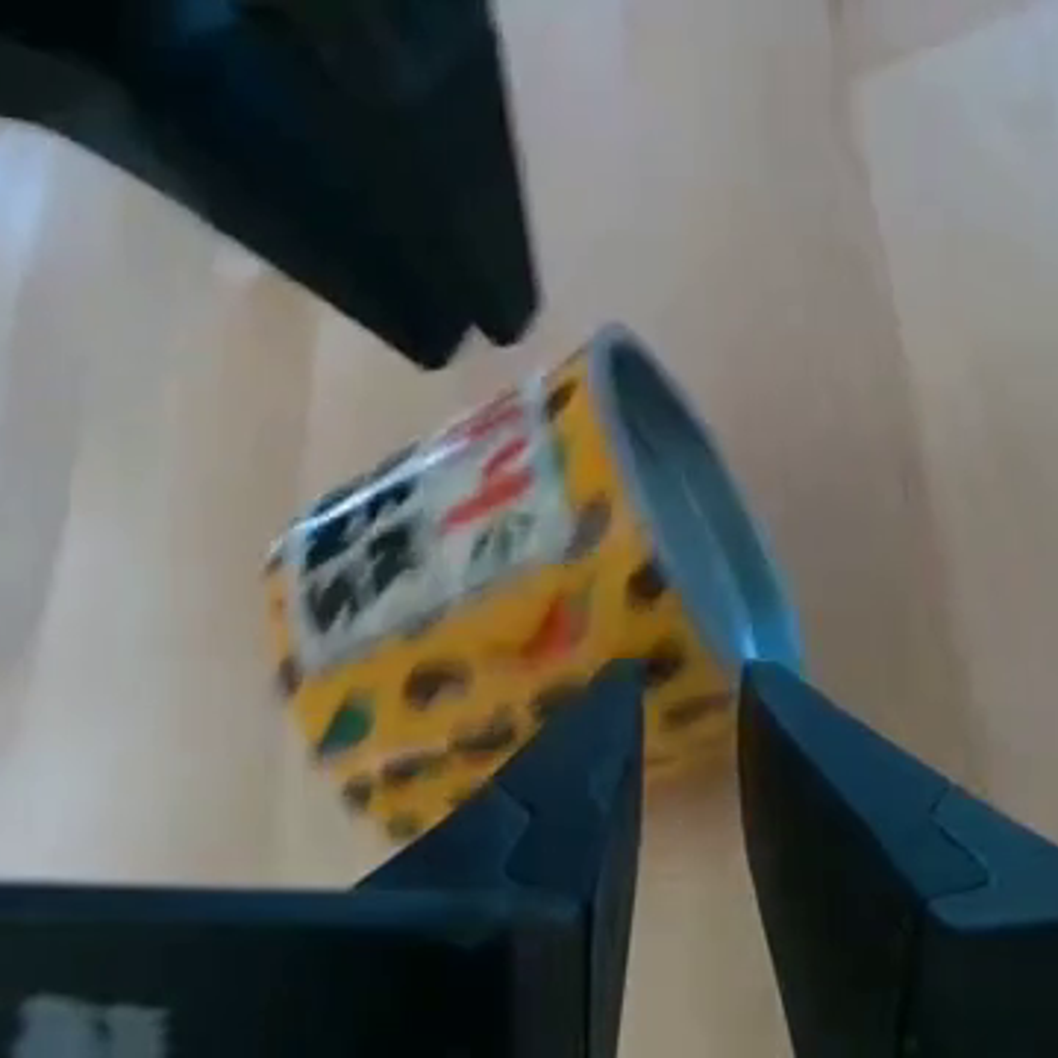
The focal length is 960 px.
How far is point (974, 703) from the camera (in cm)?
14.4
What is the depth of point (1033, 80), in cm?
17.5
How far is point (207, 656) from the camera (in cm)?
23.1
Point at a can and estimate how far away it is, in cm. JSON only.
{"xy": [539, 548], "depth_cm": 11.8}
